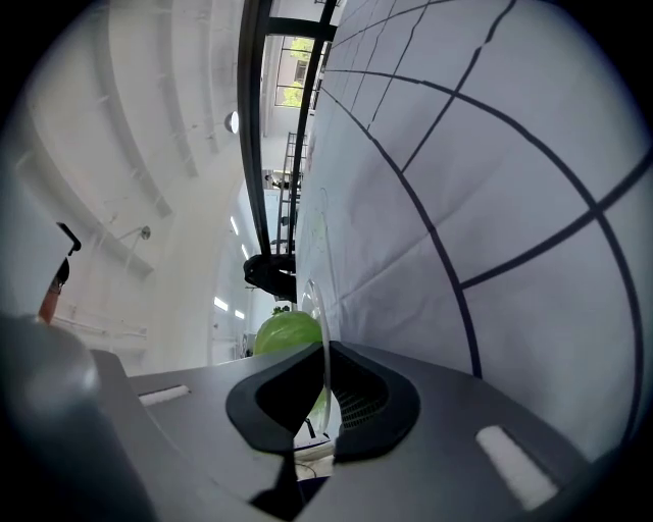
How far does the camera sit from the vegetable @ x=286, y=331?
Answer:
about 0.115 meters
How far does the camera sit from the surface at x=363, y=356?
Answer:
about 0.078 meters
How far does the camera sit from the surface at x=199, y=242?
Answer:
about 2.458 meters
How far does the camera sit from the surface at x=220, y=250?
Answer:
about 2.596 meters
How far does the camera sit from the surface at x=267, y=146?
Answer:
about 4.124 meters
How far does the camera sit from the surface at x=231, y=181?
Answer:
about 3.187 meters
